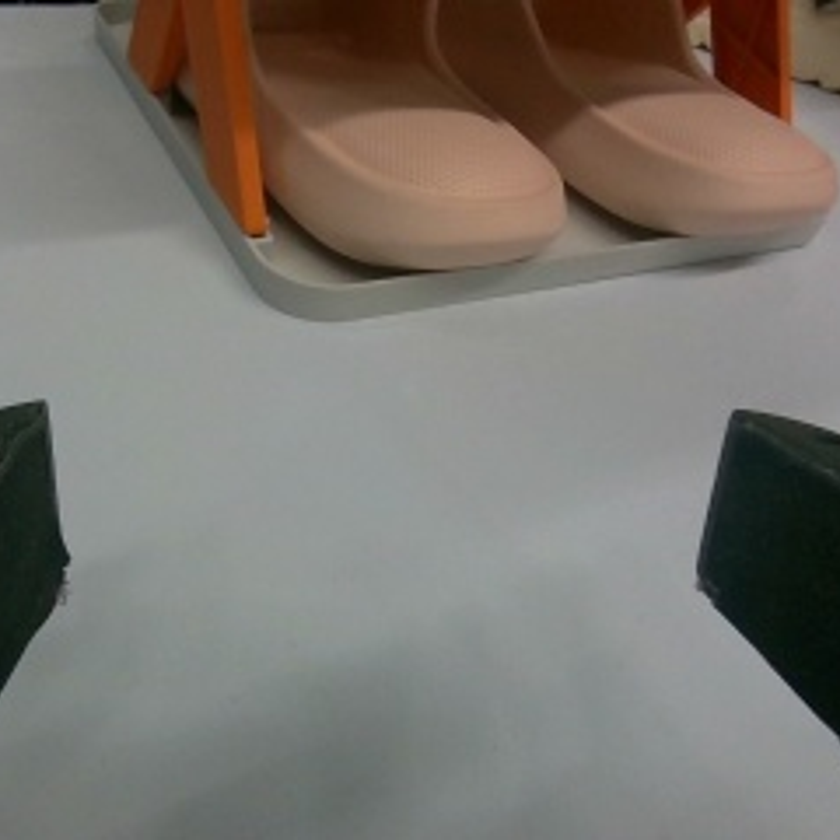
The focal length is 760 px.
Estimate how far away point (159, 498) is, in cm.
17.0
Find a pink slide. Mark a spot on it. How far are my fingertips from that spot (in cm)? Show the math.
Where the fingertips would meet: at (376, 470), depth ≈ 11.4 cm
Pink slide: at (407, 176), depth ≈ 21.8 cm
Ahead = object depth − fingertip depth = 21.8 − 11.4 = 10.4 cm
Right of the fingertips ≈ 1.8 cm
Down from the fingertips ≈ -7.8 cm
Total distance = √(ahead² + right² + down²) = √(10.4² + 1.8² + (-7.8)²) = 13.1 cm
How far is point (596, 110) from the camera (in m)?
0.272
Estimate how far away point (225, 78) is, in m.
0.229
